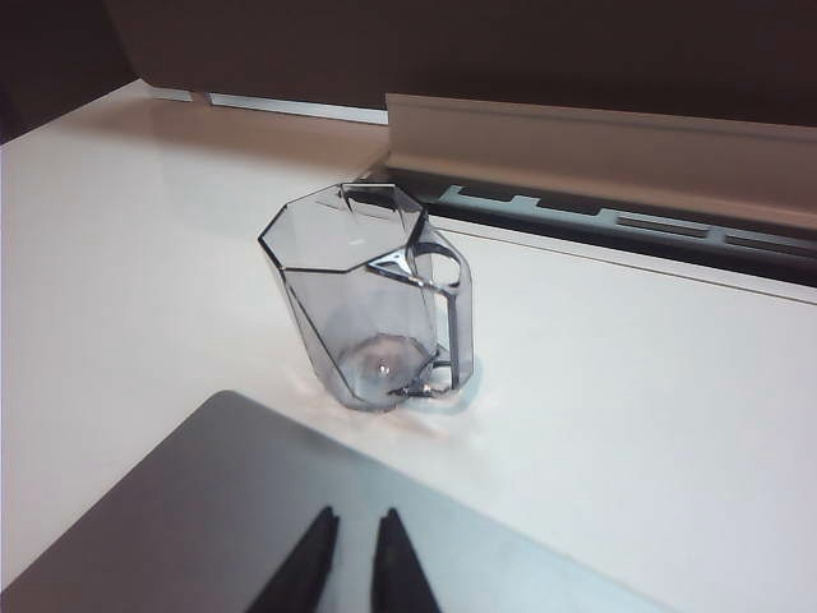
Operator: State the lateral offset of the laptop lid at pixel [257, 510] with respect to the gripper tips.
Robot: 6.3 centimeters left.
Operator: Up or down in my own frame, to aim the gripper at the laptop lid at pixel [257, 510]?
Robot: Down.
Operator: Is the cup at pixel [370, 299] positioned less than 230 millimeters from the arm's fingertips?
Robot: Yes.
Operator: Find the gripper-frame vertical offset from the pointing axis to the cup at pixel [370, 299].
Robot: 5.1 centimeters down.
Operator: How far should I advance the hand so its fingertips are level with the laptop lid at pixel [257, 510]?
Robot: 10.8 centimeters.
